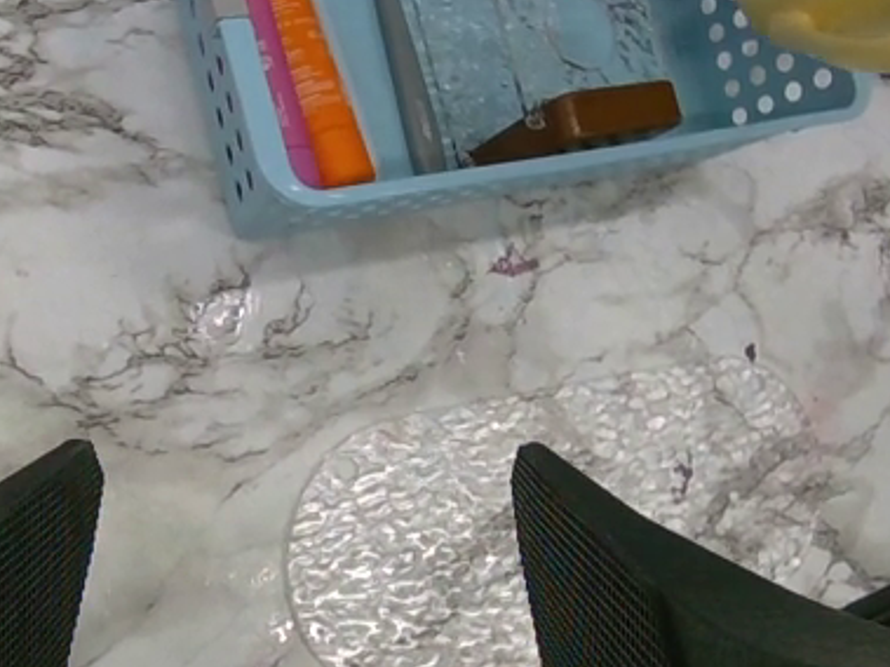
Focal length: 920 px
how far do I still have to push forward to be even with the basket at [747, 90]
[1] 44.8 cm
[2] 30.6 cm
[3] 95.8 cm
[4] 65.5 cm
[2]
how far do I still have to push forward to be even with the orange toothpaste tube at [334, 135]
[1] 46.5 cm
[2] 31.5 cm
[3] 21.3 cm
[3]
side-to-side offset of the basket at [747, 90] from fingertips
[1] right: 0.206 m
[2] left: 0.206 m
[1]
